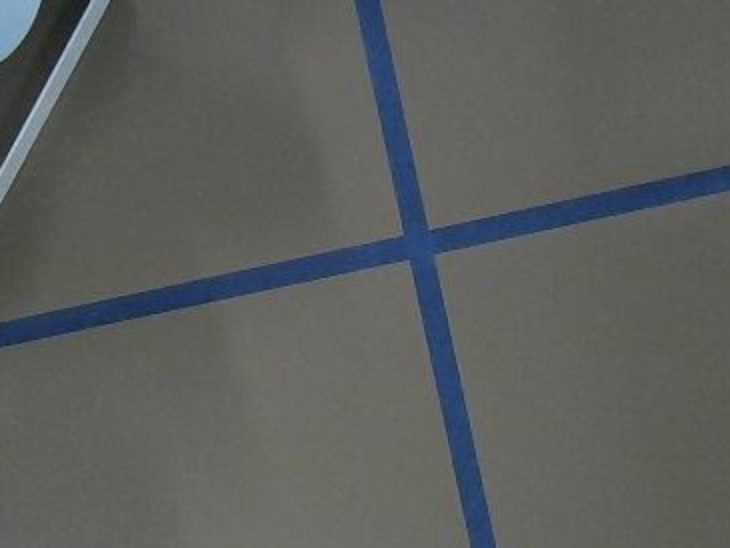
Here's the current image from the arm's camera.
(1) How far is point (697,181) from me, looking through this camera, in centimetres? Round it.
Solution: ~38cm
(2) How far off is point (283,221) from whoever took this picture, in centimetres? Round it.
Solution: ~37cm
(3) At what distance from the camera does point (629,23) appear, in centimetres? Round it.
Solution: ~38cm
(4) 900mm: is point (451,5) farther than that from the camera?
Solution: no
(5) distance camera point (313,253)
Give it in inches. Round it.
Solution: ~15in
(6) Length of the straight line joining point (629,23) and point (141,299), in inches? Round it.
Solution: ~9in
